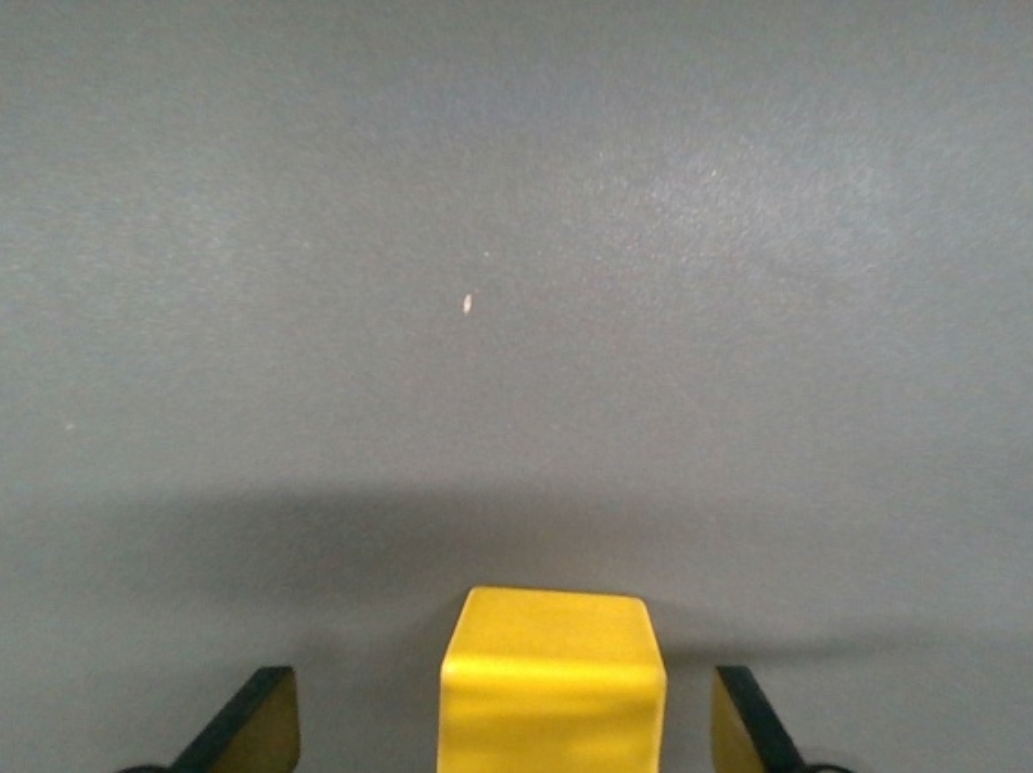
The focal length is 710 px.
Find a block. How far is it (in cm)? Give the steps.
Location: (551, 750)
Endpoints: (439, 721), (661, 737)
Size in the image = √((661 - 439)² + (737 - 721)²) = 223 px
True size ≈ 4.8 cm
Depth = focal length × true size / size in the image = 710 × 4.8 / 223 = 15.3 cm
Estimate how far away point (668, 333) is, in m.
0.19
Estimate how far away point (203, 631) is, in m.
0.20
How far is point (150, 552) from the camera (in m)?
0.20
